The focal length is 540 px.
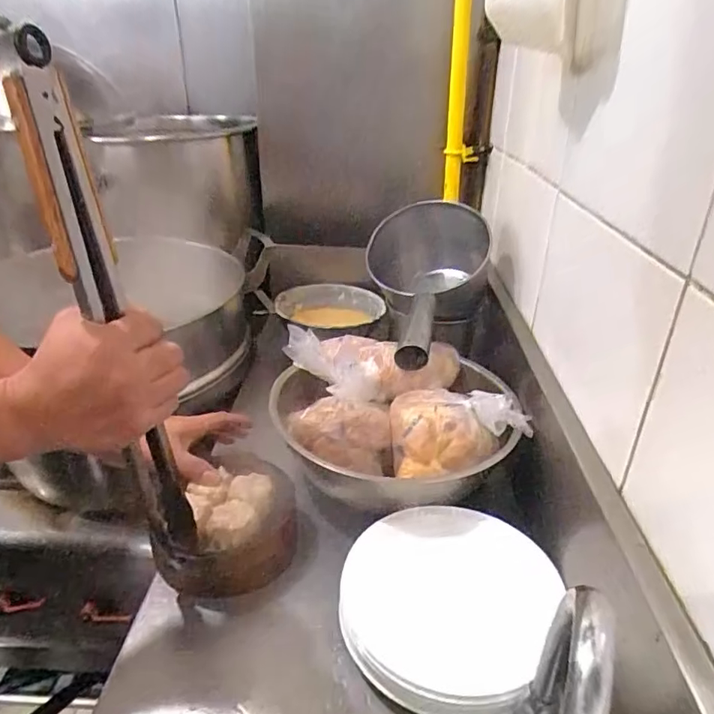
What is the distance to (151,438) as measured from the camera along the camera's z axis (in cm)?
45.6

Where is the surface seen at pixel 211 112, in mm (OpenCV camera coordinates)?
(-303, -511, 1132)

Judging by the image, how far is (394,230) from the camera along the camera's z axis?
2.910 feet

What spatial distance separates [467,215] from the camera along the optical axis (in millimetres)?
857

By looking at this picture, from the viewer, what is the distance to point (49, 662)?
0.905 meters

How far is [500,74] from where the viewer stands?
1.041 metres

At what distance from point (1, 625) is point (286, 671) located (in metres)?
0.676

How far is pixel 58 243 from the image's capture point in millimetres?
356

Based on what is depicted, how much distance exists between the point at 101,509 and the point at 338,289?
0.532 m

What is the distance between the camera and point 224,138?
2.993 feet

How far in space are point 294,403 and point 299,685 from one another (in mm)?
352

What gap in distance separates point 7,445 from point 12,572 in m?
0.581

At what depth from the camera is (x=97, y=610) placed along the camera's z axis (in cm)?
81.0

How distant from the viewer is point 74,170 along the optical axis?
0.354 m

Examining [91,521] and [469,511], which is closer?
[469,511]

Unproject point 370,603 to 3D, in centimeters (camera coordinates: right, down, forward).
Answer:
(1.2, 22.4, 49.3)

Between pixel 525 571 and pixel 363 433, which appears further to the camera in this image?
pixel 363 433

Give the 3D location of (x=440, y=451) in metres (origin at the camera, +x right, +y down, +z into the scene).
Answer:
(0.088, 0.100, 0.570)

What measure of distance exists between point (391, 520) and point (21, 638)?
0.734 m

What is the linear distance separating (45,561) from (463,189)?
3.270ft

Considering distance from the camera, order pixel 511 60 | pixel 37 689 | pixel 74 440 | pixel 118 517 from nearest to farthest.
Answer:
pixel 74 440 < pixel 118 517 < pixel 511 60 < pixel 37 689

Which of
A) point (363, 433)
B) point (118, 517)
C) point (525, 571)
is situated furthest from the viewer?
point (118, 517)

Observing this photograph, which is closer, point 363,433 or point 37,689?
point 363,433
